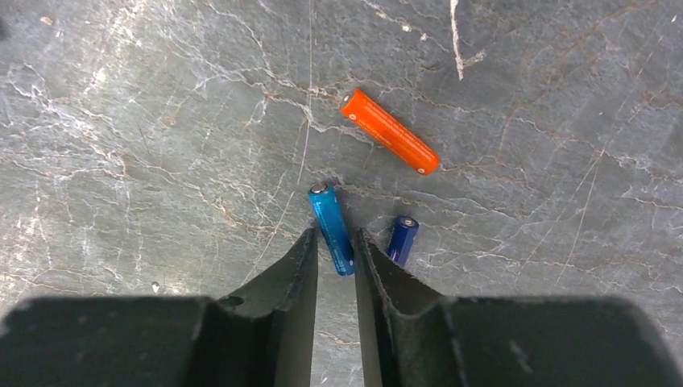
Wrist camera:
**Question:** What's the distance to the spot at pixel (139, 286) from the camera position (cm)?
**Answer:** 15.7

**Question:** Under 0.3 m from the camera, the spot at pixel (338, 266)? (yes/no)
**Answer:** Yes.

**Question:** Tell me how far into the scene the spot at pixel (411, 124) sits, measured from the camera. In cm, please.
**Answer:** 13.4

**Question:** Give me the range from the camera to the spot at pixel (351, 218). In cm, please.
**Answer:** 15.0

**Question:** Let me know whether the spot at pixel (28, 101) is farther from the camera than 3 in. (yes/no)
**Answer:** Yes.

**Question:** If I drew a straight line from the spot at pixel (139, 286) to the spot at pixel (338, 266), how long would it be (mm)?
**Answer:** 91

